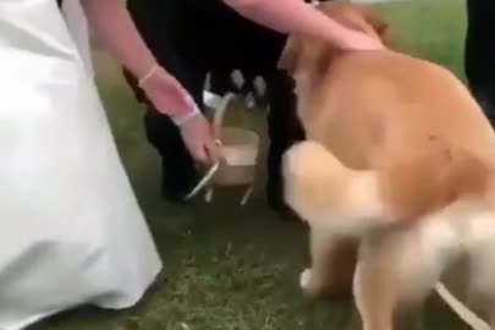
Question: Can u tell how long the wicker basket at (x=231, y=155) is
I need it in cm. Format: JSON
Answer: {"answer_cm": 28}

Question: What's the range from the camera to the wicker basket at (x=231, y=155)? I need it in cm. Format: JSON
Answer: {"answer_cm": 464}

